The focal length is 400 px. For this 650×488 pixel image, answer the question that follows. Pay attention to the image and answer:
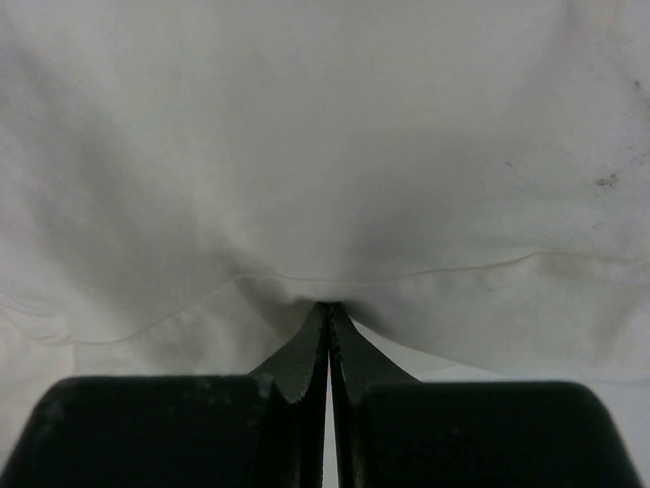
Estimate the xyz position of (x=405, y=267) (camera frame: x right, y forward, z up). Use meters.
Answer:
(0.025, 0.140, -0.006)

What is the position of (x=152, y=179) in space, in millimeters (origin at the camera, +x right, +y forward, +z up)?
(-57, 126, 23)

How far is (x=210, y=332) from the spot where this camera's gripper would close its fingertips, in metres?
0.054

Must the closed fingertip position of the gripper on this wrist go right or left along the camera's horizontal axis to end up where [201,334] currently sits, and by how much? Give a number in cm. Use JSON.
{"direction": "left", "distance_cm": 5.3}

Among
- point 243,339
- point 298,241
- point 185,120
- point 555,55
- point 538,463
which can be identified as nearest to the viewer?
point 538,463

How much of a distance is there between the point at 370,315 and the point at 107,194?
100 mm

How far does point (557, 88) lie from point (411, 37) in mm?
38

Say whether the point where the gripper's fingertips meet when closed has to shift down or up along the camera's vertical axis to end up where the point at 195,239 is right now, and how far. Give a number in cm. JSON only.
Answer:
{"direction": "up", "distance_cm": 2.2}

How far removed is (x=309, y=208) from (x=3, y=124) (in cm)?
9.1

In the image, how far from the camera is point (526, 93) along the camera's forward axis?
98 mm

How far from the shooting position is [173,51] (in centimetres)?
10.0

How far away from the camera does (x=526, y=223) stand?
0.125m

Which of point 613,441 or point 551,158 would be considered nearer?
point 613,441

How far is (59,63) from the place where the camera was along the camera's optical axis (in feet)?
0.337

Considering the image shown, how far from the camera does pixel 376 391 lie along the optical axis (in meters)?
0.035

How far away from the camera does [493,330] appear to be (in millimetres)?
149

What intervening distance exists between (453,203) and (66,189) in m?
0.125

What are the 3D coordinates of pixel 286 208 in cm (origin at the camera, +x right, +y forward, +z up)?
(-1.5, 12.8, 1.3)

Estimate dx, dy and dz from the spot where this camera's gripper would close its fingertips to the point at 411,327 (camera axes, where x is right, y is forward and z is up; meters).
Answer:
(0.031, 0.002, -0.011)

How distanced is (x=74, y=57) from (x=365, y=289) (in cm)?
10.9

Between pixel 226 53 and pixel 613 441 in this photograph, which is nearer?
pixel 613 441

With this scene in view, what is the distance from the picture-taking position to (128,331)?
168 mm

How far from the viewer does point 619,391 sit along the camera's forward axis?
0.160 metres

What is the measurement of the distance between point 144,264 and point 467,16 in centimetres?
13.0

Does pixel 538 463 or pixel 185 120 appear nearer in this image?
pixel 538 463

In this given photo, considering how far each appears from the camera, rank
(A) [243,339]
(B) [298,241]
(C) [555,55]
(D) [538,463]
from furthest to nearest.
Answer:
(A) [243,339] > (B) [298,241] > (C) [555,55] > (D) [538,463]

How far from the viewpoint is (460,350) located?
0.156 metres
